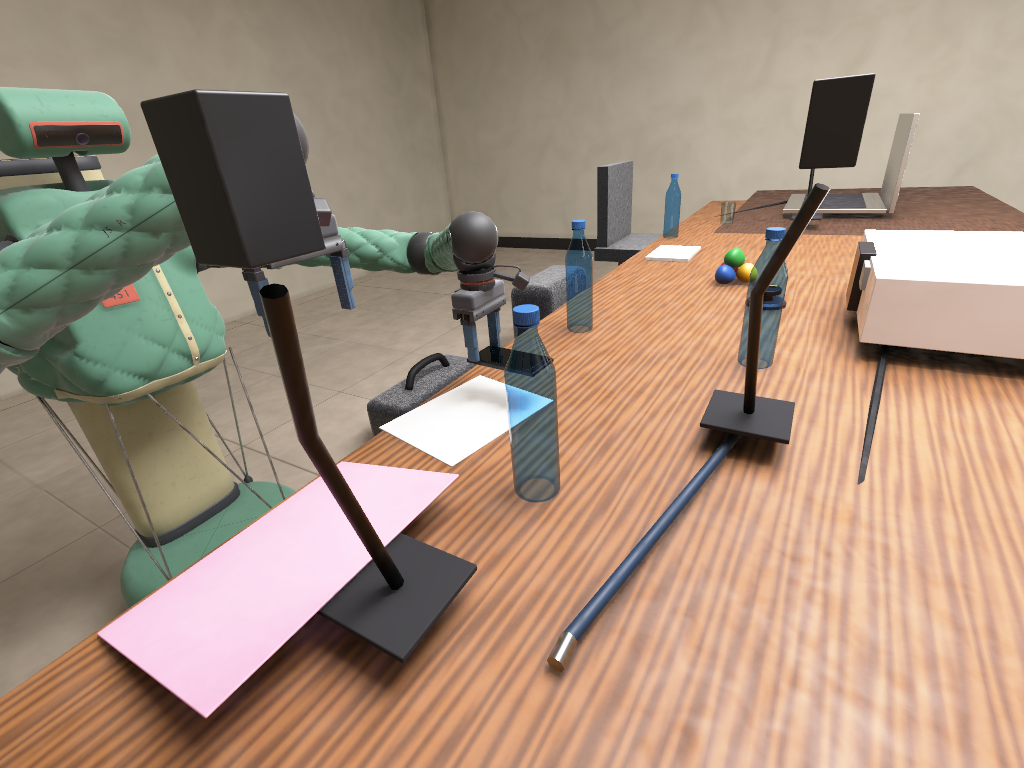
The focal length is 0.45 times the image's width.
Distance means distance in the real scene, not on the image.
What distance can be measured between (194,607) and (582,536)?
444mm

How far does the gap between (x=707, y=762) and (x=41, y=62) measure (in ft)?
14.780

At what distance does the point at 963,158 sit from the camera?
380.5 cm

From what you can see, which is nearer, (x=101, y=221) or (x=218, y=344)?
(x=101, y=221)

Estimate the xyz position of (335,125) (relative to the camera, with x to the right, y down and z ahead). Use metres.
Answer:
(-1.710, -2.504, 4.724)

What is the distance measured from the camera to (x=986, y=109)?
11.928 feet

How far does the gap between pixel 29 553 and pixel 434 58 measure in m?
5.903

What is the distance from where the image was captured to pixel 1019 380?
34.25 inches

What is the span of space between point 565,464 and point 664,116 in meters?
4.997

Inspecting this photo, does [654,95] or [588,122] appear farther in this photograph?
[588,122]

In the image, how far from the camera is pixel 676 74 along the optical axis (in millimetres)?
4519

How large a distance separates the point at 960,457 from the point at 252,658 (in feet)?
3.012

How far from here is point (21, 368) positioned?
1.116 m

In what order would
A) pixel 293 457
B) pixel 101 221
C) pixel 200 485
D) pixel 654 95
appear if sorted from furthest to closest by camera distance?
1. pixel 654 95
2. pixel 293 457
3. pixel 200 485
4. pixel 101 221

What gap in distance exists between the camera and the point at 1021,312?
2.723ft

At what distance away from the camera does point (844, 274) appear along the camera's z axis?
1.520 m

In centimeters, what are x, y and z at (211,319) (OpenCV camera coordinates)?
(-74.6, -16.0, 121.1)

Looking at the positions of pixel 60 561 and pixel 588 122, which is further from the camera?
pixel 588 122

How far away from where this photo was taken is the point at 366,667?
47.7cm

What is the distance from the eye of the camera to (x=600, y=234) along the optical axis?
3.121 m

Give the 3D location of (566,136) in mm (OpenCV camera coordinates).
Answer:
(587, -2667, 5255)

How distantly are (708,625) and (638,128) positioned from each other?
5303 mm

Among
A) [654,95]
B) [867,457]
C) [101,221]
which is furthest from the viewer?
[654,95]
